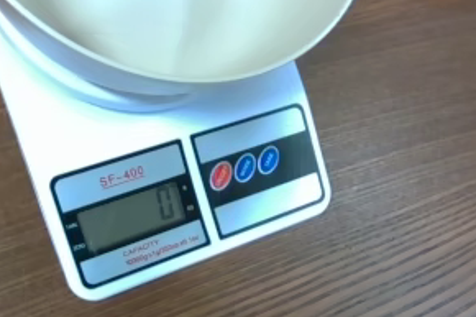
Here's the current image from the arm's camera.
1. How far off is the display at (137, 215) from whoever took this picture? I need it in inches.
approx. 10.2 inches
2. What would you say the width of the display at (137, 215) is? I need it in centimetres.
approx. 2.0 centimetres
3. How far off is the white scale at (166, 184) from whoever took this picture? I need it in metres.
approx. 0.263 metres
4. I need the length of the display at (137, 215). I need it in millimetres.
approx. 52 millimetres
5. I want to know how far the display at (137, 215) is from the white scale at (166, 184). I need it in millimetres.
approx. 21 millimetres
